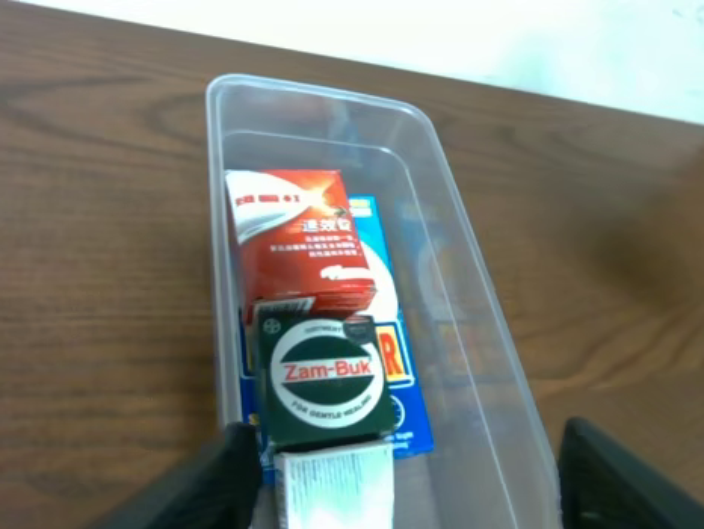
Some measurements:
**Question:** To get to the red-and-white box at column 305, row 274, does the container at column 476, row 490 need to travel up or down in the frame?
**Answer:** Up.

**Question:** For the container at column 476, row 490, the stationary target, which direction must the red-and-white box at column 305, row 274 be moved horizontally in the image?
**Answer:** Right.

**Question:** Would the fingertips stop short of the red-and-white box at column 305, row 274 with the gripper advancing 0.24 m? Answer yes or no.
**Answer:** No.

